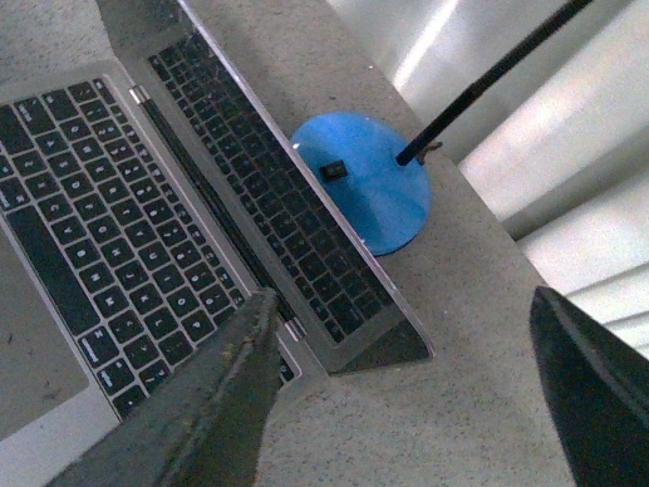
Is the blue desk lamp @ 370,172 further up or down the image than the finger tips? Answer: Up
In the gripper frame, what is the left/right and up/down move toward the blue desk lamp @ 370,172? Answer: 0.004 metres to the right and 0.133 metres down
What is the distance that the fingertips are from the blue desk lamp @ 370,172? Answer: Approximately 0.334 metres
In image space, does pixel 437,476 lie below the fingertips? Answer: Yes
